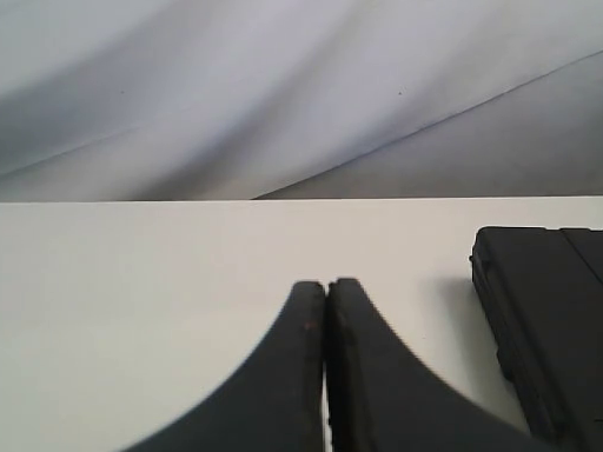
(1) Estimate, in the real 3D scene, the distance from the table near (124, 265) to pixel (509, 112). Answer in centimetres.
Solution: I get 66.0 cm.
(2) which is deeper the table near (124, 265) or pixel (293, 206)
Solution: That would be pixel (293, 206).
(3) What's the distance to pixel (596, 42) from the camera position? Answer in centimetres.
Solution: Depth: 88.4 cm.
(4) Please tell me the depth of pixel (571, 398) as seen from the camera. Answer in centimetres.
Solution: It's 32.6 cm away.
